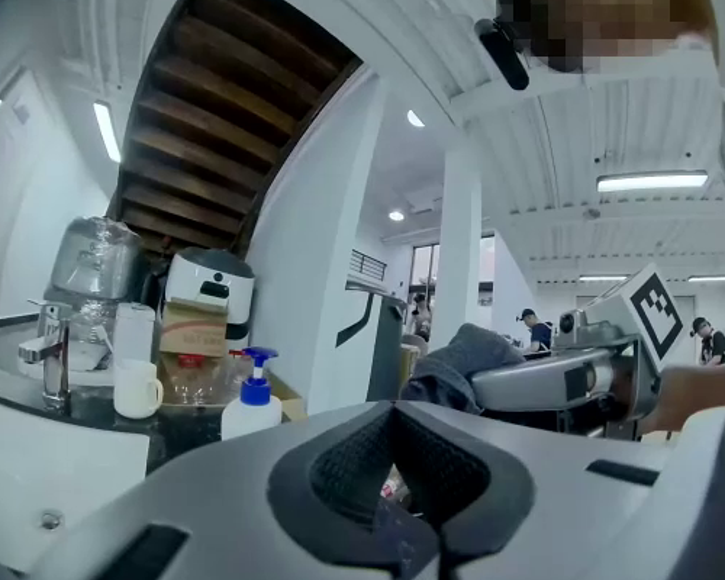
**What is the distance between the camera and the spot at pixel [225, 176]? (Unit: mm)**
About 1575 millimeters.

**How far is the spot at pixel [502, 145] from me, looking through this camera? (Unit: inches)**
The depth is 63.8 inches.

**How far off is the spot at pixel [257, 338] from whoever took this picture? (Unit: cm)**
140.6 centimeters from the camera.

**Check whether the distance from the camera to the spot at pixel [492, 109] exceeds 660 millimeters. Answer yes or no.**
yes

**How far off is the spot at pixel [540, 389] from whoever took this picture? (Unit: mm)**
99 millimeters.

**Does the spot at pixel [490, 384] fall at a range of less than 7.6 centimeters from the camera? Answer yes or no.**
no

